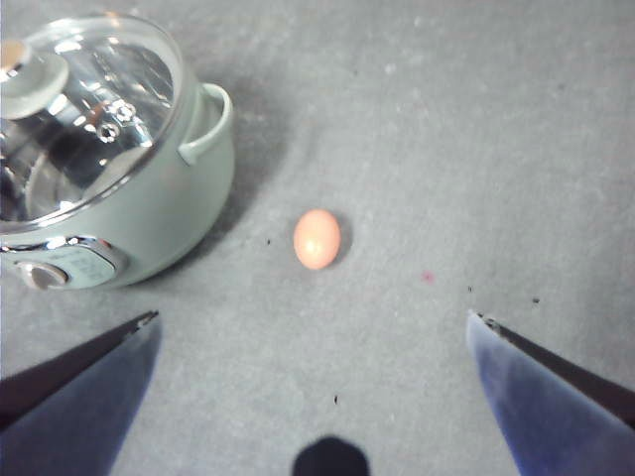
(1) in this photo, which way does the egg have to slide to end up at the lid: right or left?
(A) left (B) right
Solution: (A) left
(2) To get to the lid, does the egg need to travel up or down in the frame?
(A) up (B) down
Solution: (A) up
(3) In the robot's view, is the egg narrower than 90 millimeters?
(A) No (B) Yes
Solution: (B) Yes
